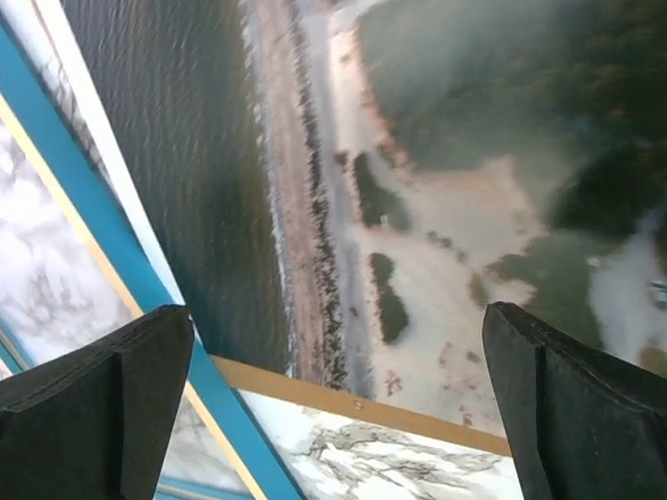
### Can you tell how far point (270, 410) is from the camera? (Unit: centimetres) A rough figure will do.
Around 33 centimetres.

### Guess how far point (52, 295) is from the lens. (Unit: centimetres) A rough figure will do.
Point (52, 295) sits about 43 centimetres away.

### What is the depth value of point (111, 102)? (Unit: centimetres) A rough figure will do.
It's about 26 centimetres away.

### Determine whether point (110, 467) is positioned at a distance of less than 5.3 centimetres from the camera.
No.

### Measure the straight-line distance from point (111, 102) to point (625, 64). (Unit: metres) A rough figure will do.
~0.23 metres

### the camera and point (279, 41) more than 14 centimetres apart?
Yes.

